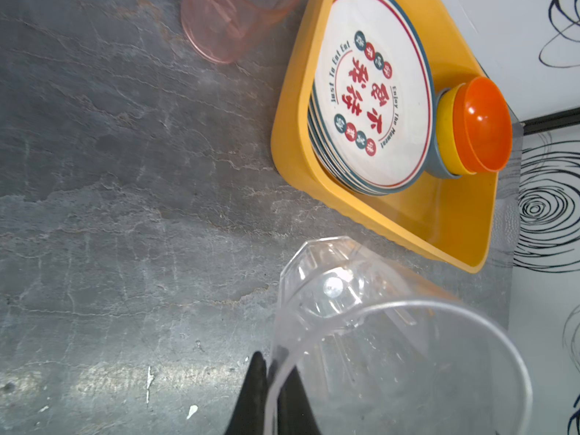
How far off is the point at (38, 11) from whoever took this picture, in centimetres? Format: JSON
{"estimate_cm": 14.5}

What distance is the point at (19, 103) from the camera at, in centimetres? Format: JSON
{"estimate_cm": 13.9}

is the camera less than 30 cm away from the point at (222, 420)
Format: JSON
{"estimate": true}

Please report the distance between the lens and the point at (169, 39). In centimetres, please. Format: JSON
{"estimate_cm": 19.0}

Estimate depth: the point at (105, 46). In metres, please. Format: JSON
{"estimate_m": 0.165}

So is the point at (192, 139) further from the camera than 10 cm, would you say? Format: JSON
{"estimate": true}

